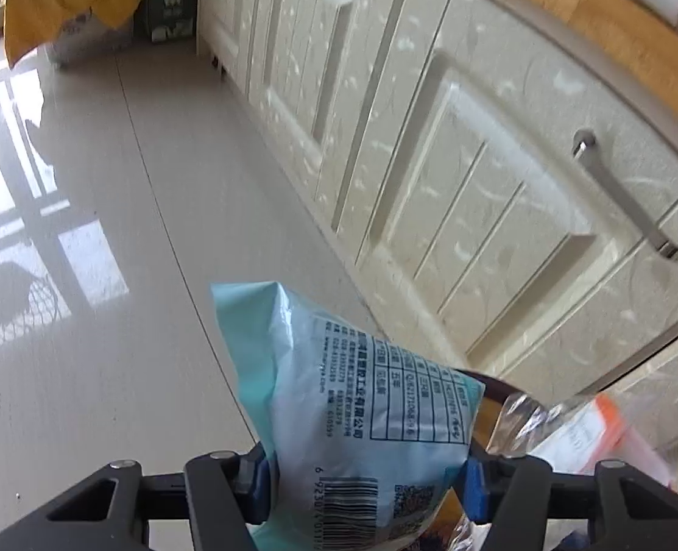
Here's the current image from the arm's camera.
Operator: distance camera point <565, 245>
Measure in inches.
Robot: about 11.4 in
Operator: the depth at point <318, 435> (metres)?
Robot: about 0.118 m
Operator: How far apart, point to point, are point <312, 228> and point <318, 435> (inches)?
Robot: about 24.2 in
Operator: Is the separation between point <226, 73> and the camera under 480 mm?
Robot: nope
